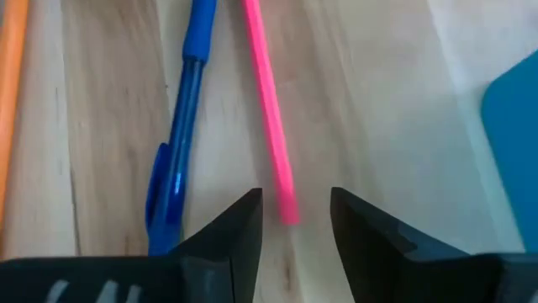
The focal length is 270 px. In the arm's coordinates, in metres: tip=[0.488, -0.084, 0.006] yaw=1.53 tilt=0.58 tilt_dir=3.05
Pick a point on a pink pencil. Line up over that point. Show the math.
Pink pencil: at (287, 197)
Going straight down, the gripper lands at: (297, 199)
Offset right in the image ≈ -0.005 m
Offset up in the image ≈ 0.001 m
Image right, in the arm's axes = (cos(yaw), sin(yaw)) = (cos(1.53), sin(1.53)) = (0.041, 0.999)
Image up, in the arm's axes = (-sin(yaw), cos(yaw)) = (-0.999, 0.041)
Move = offset right × image right + offset up × image up = -0.005 × (0.041, 0.999) + 0.001 × (-0.999, 0.041) = (-0.001, -0.005) m
Target = tip + move = (0.488, -0.084) + (-0.001, -0.005) = (0.487, -0.089) m
Distance to move = √((-0.001)² + (-0.005)²) = 0.005 m
Lined up already (within 0.02 m)? 0.005 < 0.02, so yes
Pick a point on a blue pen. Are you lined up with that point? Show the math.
Blue pen: at (165, 201)
Going straight down, the gripper lands at: (297, 199)
Offset right in the image ≈ -0.053 m
Offset up in the image ≈ -0.001 m
Image right, in the arm's axes = (cos(yaw), sin(yaw)) = (cos(1.53), sin(1.53)) = (0.041, 0.999)
Image up, in the arm's axes = (-sin(yaw), cos(yaw)) = (-0.999, 0.041)
Move = offset right × image right + offset up × image up = -0.053 × (0.041, 0.999) + (-0.001) × (-0.999, 0.041) = (-0.001, -0.053) m
Target = tip + move = (0.488, -0.084) + (-0.001, -0.053) = (0.487, -0.137) m
Distance to move = √((-0.001)² + (-0.053)²) = 0.053 m
Lined up (within 0.02 m)? 0.053 ≥ 0.02, so no
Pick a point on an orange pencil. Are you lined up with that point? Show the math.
Orange pencil: at (8, 91)
Going straight down, the gripper lands at: (297, 199)
Offset right in the image ≈ -0.124 m
Offset up in the image ≈ 0.044 m
Image right, in the arm's axes = (cos(yaw), sin(yaw)) = (cos(1.53), sin(1.53)) = (0.041, 0.999)
Image up, in the arm's axes = (-sin(yaw), cos(yaw)) = (-0.999, 0.041)
Move = offset right × image right + offset up × image up = -0.124 × (0.041, 0.999) + 0.044 × (-0.999, 0.041) = (-0.049, -0.122) m
Target = tip + move = (0.488, -0.084) + (-0.049, -0.122) = (0.439, -0.206) m
Distance to move = √((-0.049)² + (-0.122)²) = 0.131 m
Lined up (within 0.02 m)? 0.131 ≥ 0.02, so no
